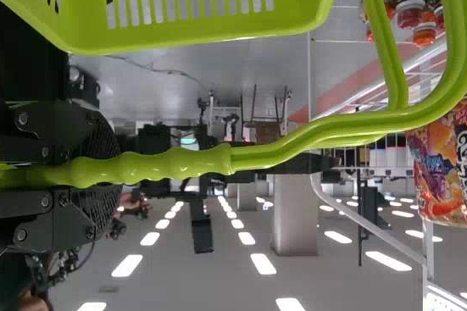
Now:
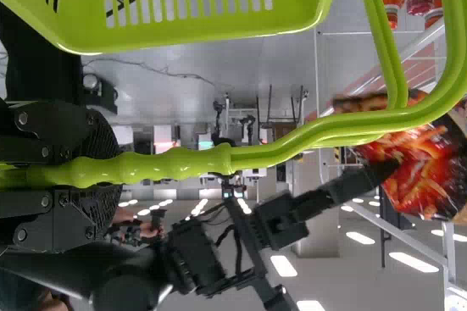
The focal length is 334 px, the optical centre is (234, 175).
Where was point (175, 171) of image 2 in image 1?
moved
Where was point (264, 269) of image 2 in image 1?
moved
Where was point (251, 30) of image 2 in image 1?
moved
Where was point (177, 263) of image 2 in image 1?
moved
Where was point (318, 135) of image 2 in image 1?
moved
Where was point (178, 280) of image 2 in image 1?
moved
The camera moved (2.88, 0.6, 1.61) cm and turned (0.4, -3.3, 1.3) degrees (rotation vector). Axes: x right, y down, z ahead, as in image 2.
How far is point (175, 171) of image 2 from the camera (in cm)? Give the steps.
In image 1: it moved, so can't triangulate
Depth by eye ≈ 14.9 cm
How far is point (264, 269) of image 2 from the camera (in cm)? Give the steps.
In image 1: it moved, so can't triangulate
Depth by eye ≈ 36.8 cm
